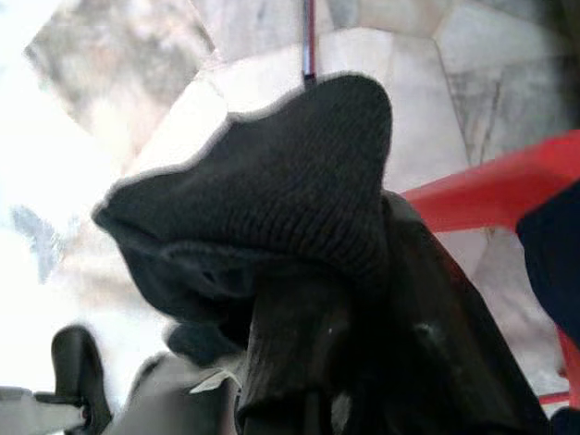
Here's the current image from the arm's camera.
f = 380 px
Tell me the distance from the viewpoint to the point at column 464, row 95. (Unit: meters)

0.744 m.

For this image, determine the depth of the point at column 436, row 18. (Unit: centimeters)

76.5 cm.

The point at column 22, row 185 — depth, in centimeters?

67.1 cm.

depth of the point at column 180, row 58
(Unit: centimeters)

71.7 cm.

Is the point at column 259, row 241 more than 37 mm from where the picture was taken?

Yep.

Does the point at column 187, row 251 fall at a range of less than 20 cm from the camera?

Yep.

